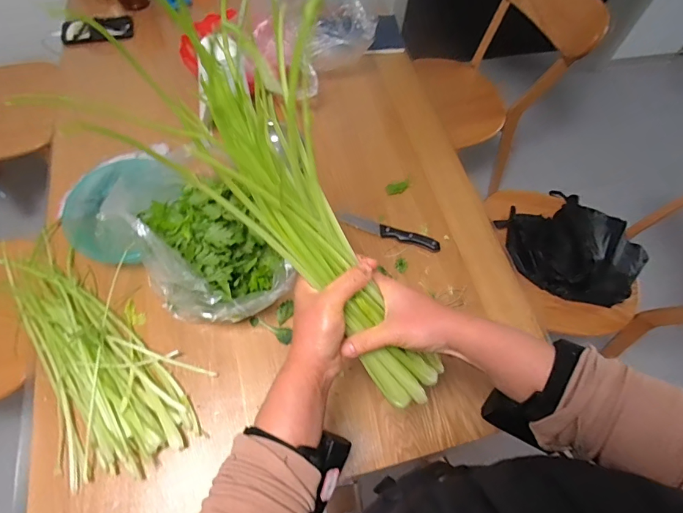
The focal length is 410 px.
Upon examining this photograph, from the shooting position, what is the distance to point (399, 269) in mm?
718

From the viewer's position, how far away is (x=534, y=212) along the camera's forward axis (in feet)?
3.67

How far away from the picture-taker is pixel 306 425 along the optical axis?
35.4 cm

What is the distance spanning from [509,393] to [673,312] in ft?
2.79

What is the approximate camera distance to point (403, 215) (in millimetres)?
773

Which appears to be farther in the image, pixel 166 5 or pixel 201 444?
pixel 166 5

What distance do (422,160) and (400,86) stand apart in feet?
0.74

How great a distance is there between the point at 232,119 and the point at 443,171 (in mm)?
578

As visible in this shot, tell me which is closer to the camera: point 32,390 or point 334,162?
point 32,390

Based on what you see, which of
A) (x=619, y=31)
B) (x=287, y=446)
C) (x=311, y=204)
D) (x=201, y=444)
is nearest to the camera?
(x=287, y=446)

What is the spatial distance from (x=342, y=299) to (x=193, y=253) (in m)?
0.30

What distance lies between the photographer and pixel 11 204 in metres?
1.50

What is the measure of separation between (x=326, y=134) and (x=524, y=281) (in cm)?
64.0

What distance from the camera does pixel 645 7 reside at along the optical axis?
1983 mm

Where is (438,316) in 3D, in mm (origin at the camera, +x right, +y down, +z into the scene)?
(93, 58, 396)

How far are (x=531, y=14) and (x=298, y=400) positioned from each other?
1340mm

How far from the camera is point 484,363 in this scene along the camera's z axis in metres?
0.38

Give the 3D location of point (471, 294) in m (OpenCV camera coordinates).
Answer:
(0.222, 0.064, 0.706)

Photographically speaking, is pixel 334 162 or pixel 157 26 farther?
pixel 157 26

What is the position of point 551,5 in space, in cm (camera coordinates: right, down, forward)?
(57.7, -69.1, 114.5)

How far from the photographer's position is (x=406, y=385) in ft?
1.39

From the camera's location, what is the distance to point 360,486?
1.14m

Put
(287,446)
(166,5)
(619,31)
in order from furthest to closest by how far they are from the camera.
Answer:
(619,31)
(166,5)
(287,446)
